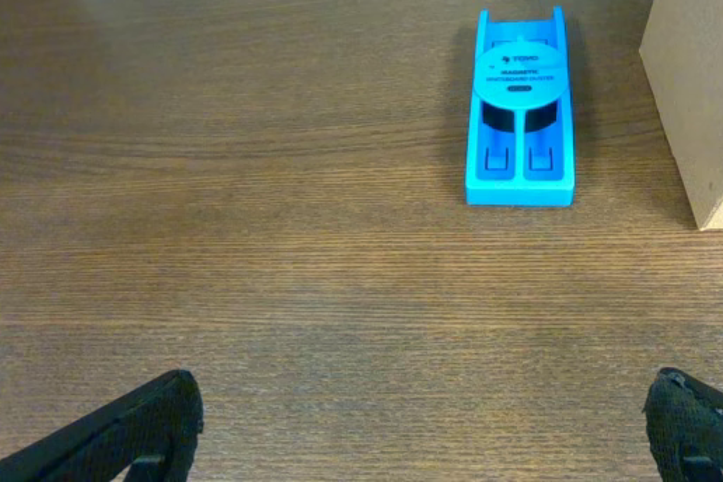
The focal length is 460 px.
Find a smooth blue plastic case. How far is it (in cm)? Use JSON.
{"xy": [519, 166], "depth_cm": 22.3}
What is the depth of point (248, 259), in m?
0.243
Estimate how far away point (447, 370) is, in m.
0.198
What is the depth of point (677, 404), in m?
0.085
